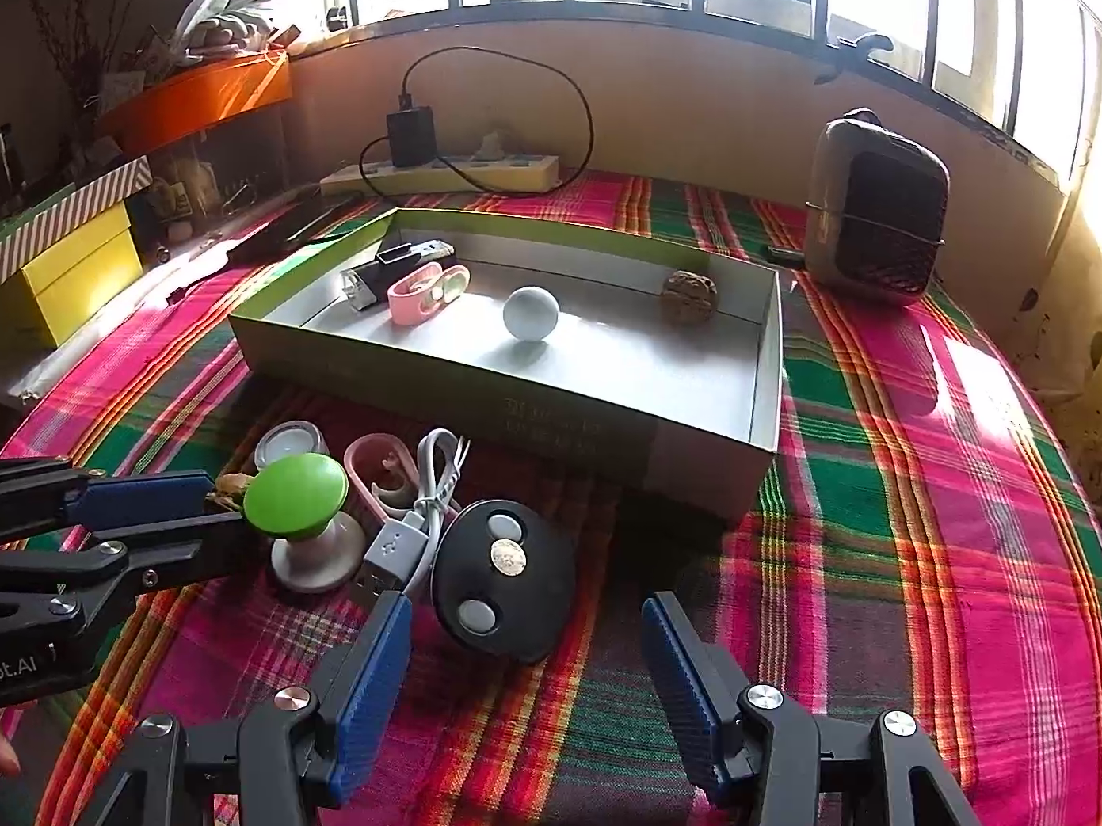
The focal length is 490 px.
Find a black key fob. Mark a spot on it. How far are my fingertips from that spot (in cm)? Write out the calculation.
Where the fingertips would meet: at (526, 614), depth ≈ 12.9 cm
Black key fob: at (499, 579), depth ≈ 12.6 cm
Ahead = object depth − fingertip depth = 12.6 − 12.9 = -0.3 cm
Right of the fingertips ≈ -0.7 cm
Down from the fingertips ≈ -1.0 cm
Straight-line distance = √(ahead² + right² + down²) = √((-0.3)² + (-0.7)² + (-1.0)²) = 1.3 cm
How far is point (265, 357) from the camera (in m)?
0.208
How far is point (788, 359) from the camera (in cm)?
22.5
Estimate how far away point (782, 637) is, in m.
0.129
